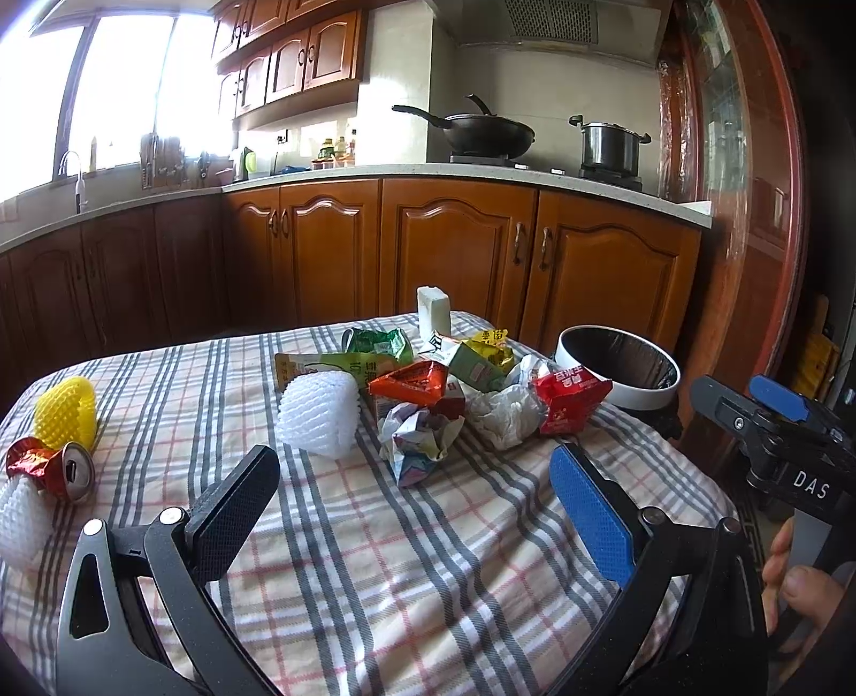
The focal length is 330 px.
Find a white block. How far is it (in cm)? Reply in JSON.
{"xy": [434, 311], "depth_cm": 41.7}
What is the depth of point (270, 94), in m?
1.20
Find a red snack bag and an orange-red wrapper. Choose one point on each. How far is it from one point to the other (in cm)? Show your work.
Red snack bag: at (570, 394), depth ≈ 26.6 cm
Orange-red wrapper: at (412, 383), depth ≈ 26.7 cm
Difference in the image plane ≈ 13.9 cm
Depth difference = 26.7 - 26.6 = 0.1 cm
Total distance = √(difference in the image plane² + depth difference²) = √(13.9² + 0.1²) = 13.9 cm
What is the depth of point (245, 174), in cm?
131.3
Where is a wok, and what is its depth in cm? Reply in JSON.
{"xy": [482, 131], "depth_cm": 84.9}
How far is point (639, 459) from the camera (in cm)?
25.4
